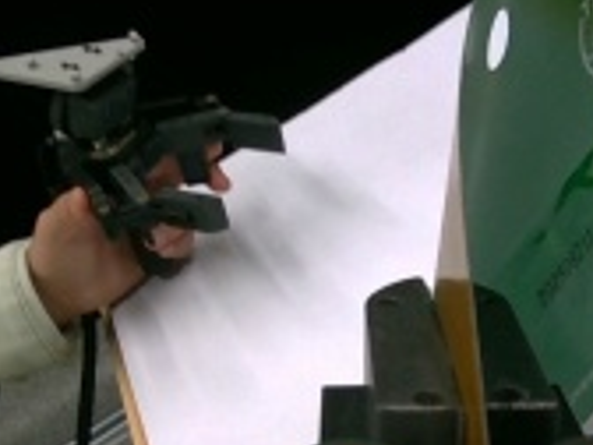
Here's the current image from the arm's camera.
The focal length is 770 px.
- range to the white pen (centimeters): No white pen visible.
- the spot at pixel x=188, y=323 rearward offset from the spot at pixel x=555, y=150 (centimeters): 40.2
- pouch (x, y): x=580, y=164
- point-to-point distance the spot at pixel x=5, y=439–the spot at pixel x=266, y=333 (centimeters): 135.9
